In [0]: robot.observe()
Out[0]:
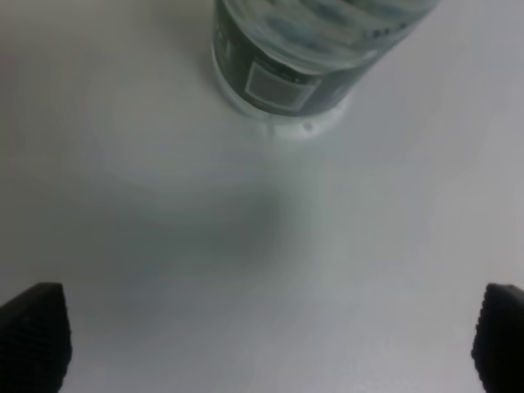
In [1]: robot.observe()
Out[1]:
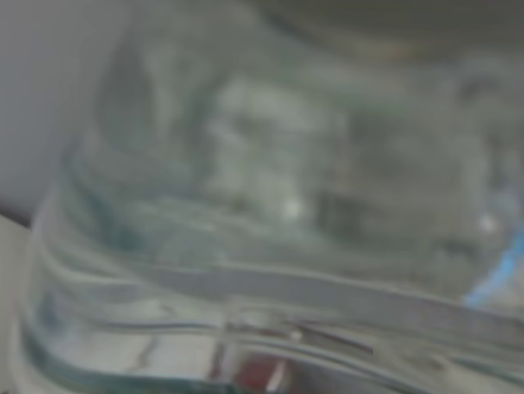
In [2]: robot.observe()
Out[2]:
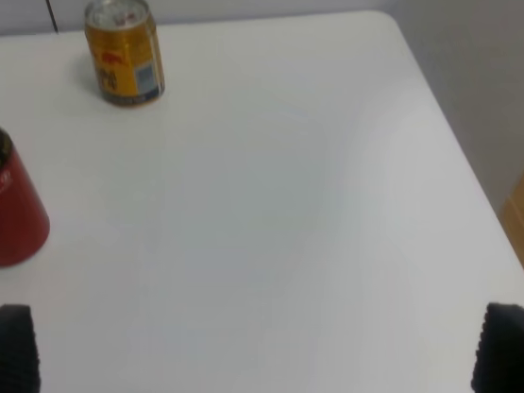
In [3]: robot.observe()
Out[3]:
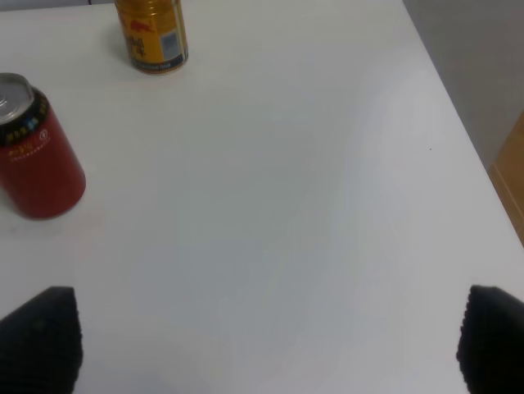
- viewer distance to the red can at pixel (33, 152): 37.2cm
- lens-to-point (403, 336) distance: 37.0cm
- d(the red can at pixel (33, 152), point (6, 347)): 31.9cm
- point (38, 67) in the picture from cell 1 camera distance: 34.3cm
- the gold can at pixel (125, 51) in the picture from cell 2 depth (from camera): 51.6cm
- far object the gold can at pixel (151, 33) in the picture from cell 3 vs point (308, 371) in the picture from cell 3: the gold can at pixel (151, 33) in the picture from cell 3
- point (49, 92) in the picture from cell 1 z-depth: 35.1cm
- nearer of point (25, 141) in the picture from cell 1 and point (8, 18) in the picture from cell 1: point (8, 18) in the picture from cell 1
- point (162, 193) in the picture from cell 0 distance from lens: 20.7cm
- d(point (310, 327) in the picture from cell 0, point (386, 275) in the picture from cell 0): 4.0cm
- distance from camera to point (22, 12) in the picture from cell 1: 32.3cm
